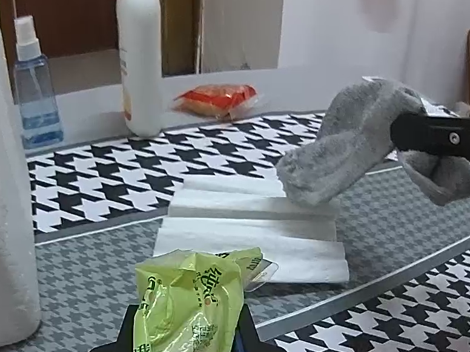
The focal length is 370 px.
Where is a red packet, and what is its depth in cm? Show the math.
Location: (217, 98)
Opposite edges: (174, 102), (257, 102)
Apparent span = 257 - 174 = 83 px
Actual span ≈ 8.7 cm
Depth = focal length · actual span / apparent span = 370 · 8.7 / 83 = 38.8 cm
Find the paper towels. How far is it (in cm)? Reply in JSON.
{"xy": [244, 234], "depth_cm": 21.1}
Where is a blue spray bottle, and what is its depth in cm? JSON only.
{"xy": [34, 89], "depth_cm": 30.0}
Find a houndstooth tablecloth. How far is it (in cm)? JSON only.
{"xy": [396, 343], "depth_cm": 16.7}
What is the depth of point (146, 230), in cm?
24.0
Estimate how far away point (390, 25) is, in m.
1.295
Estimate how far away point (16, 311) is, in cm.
15.6
